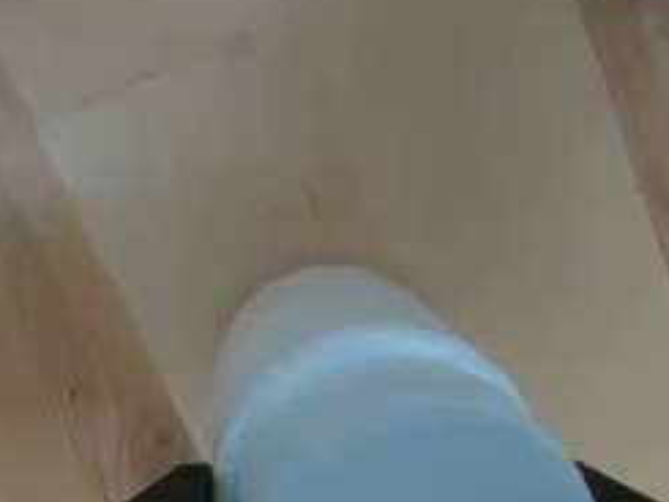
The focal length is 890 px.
Report the depth value at the point at (x=64, y=17). I need it in centimetres. Return JSON. Answer: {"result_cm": 13.9}
How far does the camera sit from the point at (x=140, y=388), in centimetres? Return JSON. Answer: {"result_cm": 14.8}
Tell me the distance from the camera to the point at (x=187, y=145). I need it in centimetres. Return JSON. Answer: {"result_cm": 14.4}
